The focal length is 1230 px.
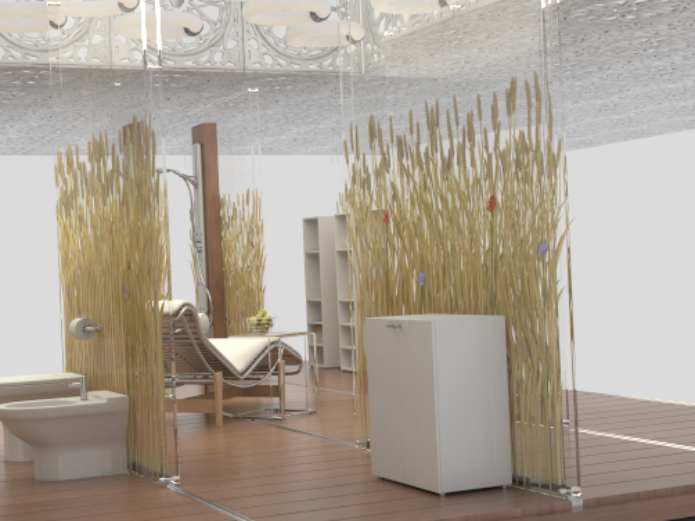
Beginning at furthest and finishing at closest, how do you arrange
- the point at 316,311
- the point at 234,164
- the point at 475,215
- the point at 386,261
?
the point at 316,311, the point at 234,164, the point at 386,261, the point at 475,215

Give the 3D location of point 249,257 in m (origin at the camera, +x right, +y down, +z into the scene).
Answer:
(-0.88, -0.03, 11.06)

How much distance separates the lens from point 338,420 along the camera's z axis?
7.77 m

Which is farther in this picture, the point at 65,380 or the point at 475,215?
the point at 65,380

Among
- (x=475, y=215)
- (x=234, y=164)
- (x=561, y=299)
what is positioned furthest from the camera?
(x=234, y=164)

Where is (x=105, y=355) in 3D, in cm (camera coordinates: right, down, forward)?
(-125, 49, 628)

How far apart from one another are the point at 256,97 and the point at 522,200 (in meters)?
6.18

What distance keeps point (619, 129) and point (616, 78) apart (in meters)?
5.25

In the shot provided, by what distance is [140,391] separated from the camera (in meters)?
5.76

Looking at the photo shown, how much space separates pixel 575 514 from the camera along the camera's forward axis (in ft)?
15.9

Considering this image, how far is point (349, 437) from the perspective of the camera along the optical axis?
22.9 feet

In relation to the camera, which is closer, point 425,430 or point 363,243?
point 425,430

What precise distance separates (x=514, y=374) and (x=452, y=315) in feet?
1.47

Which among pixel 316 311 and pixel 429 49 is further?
pixel 316 311

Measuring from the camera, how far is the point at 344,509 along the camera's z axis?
4885 mm

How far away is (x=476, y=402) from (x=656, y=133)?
14.5m

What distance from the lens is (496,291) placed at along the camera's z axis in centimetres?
530

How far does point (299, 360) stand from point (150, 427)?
3279mm

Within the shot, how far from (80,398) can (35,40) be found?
5.22 m

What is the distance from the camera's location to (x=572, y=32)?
10.1 meters

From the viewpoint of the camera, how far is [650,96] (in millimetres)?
14404

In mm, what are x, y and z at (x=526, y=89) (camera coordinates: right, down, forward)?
(727, -695, 5053)

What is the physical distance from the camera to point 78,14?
653 centimetres
